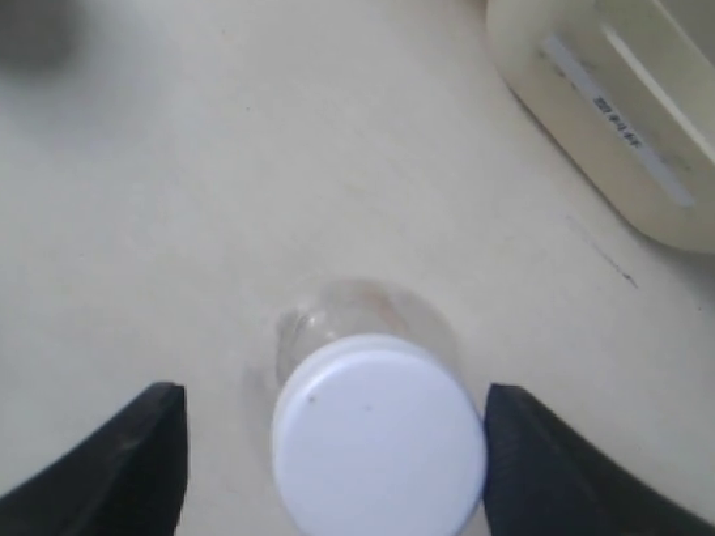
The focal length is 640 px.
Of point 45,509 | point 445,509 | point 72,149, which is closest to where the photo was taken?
point 45,509

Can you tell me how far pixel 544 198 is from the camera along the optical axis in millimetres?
277

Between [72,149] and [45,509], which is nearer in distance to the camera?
[45,509]

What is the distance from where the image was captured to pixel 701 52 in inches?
6.27

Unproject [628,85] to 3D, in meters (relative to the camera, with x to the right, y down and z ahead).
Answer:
(0.080, -0.054, 0.192)

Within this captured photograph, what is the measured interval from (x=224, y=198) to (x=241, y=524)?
135 millimetres

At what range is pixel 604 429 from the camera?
0.917 ft

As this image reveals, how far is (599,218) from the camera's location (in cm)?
27.9

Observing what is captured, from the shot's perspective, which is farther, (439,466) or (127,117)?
(127,117)

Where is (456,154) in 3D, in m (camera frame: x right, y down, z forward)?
(0.042, -0.048, 0.274)

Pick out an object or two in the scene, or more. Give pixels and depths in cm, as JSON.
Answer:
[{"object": "white cap", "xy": [379, 466], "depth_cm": 11.4}]

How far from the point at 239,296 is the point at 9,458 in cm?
11.2

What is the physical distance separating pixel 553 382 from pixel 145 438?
0.218 meters

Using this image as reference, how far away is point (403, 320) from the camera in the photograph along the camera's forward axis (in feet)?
0.895

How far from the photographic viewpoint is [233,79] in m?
0.267

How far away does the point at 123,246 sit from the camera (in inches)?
10.38

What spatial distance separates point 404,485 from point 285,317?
160 millimetres

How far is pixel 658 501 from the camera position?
0.271 ft
